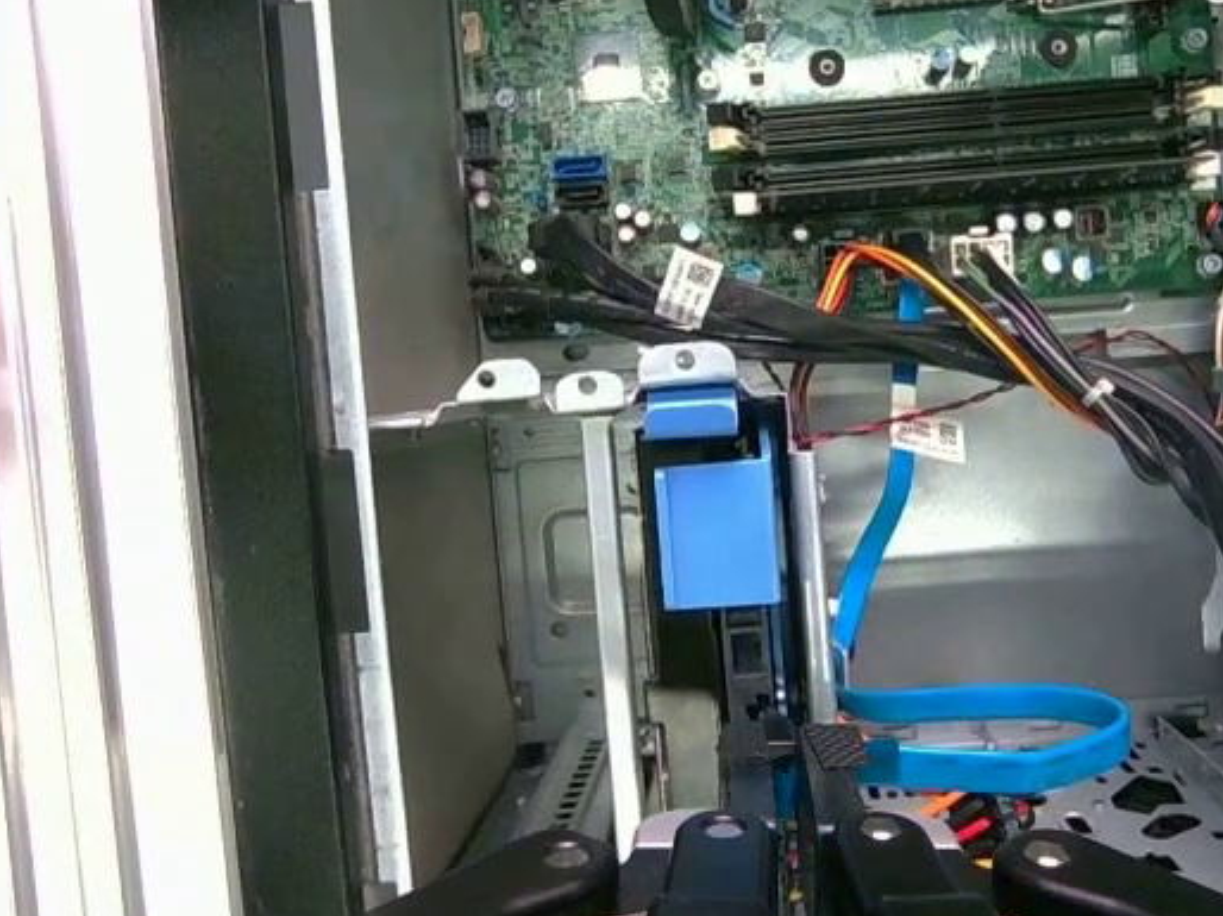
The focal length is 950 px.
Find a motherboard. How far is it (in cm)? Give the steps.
Location: (760, 46)
Edge pixels: (460, 60), (1212, 60)
Span in pixels = 1212 - 460 = 752 px
Real span ~ 24.4 cm
Depth = focal length * real span / span in pixels = 950 * 24.4 / 752 = 30.8 cm
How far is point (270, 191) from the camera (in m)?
0.15
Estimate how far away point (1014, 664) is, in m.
0.33
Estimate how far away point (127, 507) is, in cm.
33.8
